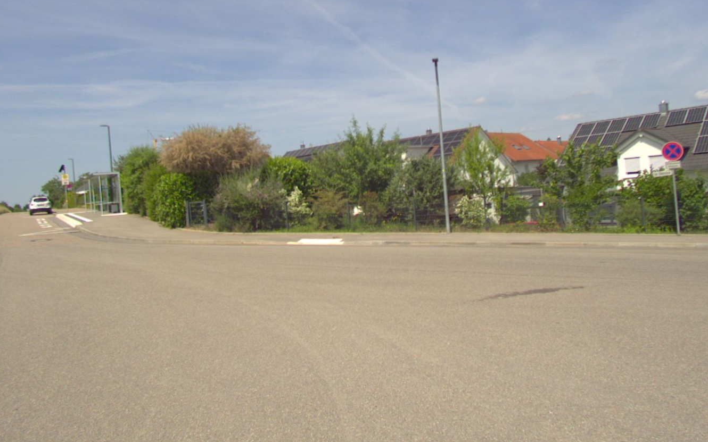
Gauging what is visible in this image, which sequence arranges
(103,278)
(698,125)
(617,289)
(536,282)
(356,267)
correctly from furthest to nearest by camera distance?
1. (698,125)
2. (356,267)
3. (103,278)
4. (536,282)
5. (617,289)

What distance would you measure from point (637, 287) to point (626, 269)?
8.12 feet

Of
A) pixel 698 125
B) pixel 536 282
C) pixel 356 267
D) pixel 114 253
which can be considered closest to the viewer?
pixel 536 282

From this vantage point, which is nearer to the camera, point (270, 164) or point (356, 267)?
point (356, 267)

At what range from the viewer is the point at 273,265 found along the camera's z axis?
12.0 m

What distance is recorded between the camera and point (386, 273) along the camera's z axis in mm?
10639

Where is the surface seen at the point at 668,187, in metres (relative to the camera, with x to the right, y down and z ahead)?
(11.12, -1.19, 19.38)

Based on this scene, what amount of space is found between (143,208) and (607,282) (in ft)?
84.2

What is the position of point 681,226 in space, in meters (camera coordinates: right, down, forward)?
(11.00, 0.17, 18.54)

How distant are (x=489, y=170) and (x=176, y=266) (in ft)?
46.2

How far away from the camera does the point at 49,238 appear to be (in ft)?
71.9

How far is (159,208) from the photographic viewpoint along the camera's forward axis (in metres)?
22.9

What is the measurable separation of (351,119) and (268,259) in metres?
12.5

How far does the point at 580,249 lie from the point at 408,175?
6991mm

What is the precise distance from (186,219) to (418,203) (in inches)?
391

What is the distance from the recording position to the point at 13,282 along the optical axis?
988 cm

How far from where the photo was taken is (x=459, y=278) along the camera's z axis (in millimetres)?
9854

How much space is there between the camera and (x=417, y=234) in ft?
63.1

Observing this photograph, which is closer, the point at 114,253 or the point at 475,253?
the point at 475,253

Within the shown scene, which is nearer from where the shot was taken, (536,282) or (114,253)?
(536,282)

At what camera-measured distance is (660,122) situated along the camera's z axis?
3640 cm

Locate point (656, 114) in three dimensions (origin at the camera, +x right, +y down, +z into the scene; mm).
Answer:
(20742, -7156, 37228)

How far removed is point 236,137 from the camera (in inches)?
915
